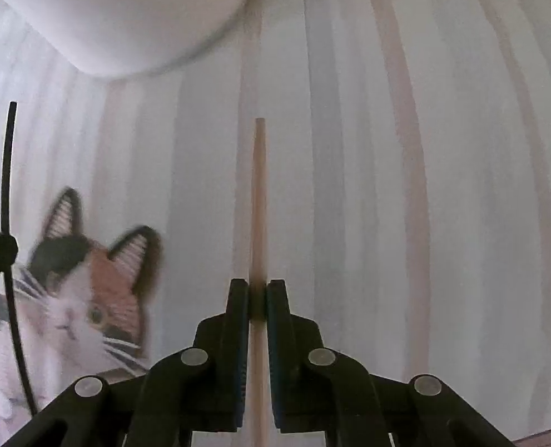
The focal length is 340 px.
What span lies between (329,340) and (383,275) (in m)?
0.041

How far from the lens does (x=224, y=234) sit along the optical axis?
6.90 inches

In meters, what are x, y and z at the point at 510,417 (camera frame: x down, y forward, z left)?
(0.108, 0.132, -0.128)

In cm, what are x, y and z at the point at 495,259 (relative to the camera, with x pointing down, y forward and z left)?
(2.0, 15.0, -11.3)

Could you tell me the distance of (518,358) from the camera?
0.138 meters

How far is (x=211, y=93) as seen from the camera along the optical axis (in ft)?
0.626

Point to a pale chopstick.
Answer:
(259, 201)

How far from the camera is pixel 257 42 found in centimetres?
19.2

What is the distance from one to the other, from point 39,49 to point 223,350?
1.044ft

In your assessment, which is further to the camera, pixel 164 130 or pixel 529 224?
pixel 164 130

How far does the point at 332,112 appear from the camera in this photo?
0.580 feet

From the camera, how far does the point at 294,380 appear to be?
7.2 centimetres

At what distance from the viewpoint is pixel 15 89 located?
230mm

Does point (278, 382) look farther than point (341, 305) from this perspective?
No

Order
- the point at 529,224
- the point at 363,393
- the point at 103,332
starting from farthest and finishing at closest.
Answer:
the point at 103,332 > the point at 529,224 > the point at 363,393

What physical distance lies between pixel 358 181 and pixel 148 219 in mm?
115

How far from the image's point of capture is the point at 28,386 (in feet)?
0.583

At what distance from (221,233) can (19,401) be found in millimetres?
208
